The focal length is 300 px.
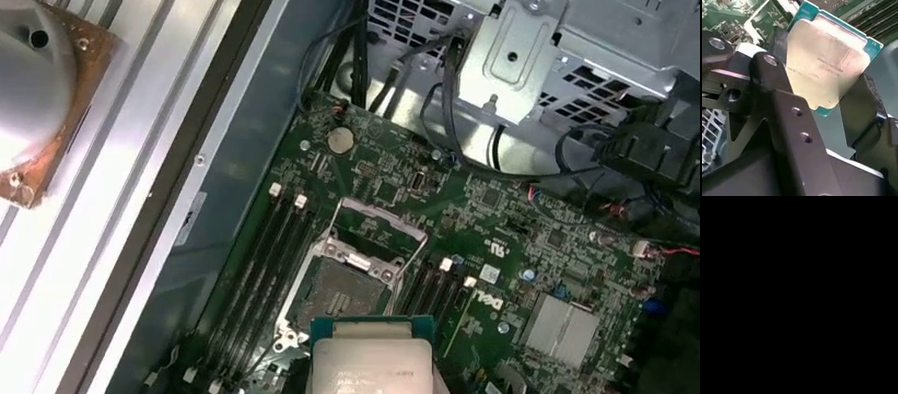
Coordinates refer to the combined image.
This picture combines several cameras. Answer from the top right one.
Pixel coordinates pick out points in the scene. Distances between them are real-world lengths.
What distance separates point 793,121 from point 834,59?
0.237ft

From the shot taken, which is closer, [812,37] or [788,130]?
[788,130]

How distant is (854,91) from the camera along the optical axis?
0.151 metres

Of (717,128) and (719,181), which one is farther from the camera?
(717,128)

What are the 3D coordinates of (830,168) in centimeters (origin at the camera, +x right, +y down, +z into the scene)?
(0.7, 1.7, 7.4)

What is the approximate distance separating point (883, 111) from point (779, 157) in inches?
2.73

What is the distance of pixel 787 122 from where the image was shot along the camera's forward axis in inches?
3.20

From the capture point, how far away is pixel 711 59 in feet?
0.313

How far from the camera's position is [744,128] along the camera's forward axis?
0.101 metres

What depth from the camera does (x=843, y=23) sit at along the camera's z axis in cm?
13.8

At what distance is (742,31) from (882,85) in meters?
0.159

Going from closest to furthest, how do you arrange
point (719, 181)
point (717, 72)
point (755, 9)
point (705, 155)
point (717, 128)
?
point (719, 181) < point (717, 72) < point (755, 9) < point (705, 155) < point (717, 128)

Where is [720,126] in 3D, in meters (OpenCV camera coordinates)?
(-0.103, 0.037, 0.387)

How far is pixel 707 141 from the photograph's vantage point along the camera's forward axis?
1.156 ft

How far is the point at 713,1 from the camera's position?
306mm

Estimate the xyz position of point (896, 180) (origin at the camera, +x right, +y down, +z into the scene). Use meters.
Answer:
(0.028, 0.024, 0.088)

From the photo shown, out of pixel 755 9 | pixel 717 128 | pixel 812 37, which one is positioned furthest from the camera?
pixel 717 128

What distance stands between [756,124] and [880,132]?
53 mm

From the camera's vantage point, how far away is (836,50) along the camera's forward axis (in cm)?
14.2

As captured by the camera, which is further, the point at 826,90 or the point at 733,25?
the point at 733,25

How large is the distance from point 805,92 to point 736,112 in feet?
0.179

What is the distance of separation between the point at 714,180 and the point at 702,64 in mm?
41

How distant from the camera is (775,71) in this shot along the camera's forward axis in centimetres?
10.8
